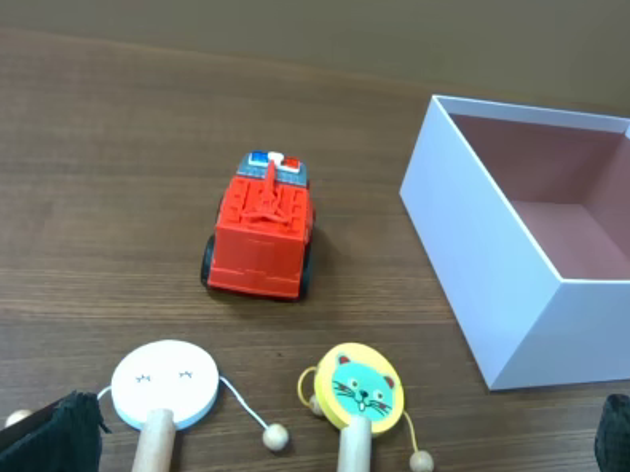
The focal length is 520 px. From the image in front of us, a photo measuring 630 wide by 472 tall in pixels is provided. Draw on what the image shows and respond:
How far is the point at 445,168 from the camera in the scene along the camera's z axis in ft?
1.141

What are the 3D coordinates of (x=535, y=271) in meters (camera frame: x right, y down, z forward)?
(0.111, 0.018, 0.253)

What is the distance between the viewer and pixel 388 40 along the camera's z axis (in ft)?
1.979

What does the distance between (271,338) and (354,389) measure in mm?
62

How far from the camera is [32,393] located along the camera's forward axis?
0.833 feet

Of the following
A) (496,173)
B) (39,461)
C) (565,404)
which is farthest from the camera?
(496,173)

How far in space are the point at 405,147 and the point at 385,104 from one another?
3.59 inches

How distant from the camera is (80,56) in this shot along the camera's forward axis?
0.525m

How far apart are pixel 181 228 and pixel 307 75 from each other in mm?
300

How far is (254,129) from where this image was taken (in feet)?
1.563

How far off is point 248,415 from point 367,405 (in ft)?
0.197

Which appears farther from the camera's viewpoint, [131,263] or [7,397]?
[131,263]

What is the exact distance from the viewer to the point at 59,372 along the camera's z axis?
0.264m

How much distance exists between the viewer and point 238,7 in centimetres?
56.1

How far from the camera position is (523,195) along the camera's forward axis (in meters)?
0.454

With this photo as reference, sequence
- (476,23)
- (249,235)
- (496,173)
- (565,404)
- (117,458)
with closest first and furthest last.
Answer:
(117,458) → (249,235) → (565,404) → (496,173) → (476,23)

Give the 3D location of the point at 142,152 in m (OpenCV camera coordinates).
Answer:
(-0.135, -0.066, 0.420)

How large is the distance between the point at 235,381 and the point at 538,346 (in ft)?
0.534

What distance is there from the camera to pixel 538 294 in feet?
0.821

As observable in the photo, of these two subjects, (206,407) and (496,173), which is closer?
(206,407)

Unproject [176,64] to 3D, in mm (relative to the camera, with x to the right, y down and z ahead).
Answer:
(-144, -179, 552)

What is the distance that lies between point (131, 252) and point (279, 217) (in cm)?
11.4

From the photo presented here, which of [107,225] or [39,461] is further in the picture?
[107,225]
